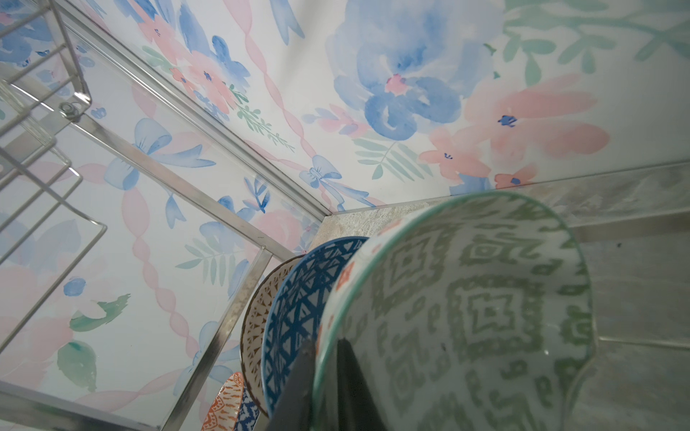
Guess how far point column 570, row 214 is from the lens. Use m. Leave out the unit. 0.180
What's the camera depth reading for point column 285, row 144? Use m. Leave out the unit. 0.450
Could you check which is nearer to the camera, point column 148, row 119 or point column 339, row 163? point column 339, row 163
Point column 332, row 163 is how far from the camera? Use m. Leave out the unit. 0.417
